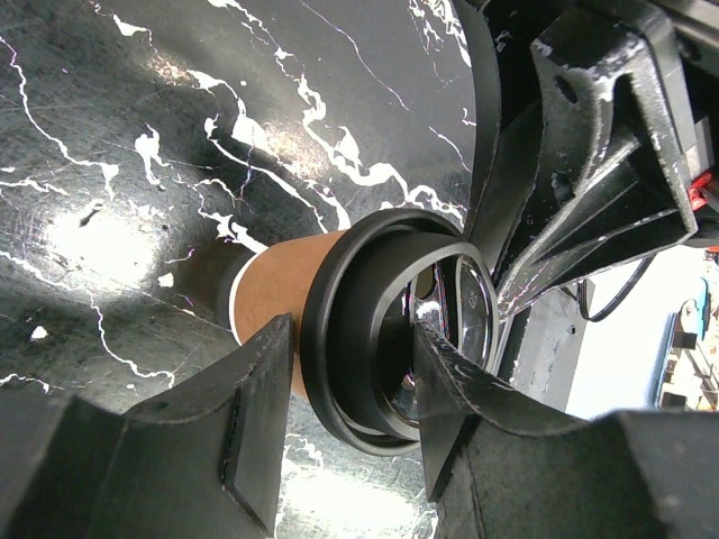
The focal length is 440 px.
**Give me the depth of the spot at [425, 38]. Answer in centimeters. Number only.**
29.0

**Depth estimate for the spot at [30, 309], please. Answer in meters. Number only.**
0.158

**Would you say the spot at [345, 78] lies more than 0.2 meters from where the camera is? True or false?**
True

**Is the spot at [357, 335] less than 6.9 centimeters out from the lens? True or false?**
False

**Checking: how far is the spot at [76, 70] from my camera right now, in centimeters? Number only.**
16.4

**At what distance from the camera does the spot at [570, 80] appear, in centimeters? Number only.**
9.2

